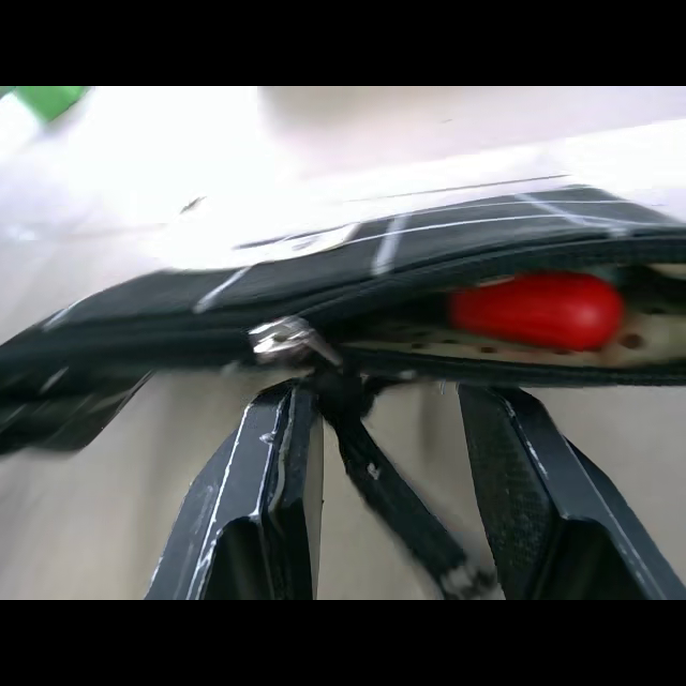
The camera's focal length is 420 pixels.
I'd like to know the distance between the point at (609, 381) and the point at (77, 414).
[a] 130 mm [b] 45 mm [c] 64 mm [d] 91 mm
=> a
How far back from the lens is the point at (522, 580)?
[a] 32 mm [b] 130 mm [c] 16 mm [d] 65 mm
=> d
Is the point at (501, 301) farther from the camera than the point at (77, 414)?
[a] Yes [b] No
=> b
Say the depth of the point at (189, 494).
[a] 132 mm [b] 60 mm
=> b
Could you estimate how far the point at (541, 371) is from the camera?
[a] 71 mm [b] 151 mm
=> a
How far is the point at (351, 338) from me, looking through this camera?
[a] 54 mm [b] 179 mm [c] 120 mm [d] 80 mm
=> d
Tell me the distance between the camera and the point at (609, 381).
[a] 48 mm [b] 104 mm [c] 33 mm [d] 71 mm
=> d
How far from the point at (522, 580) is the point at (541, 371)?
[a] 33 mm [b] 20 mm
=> a
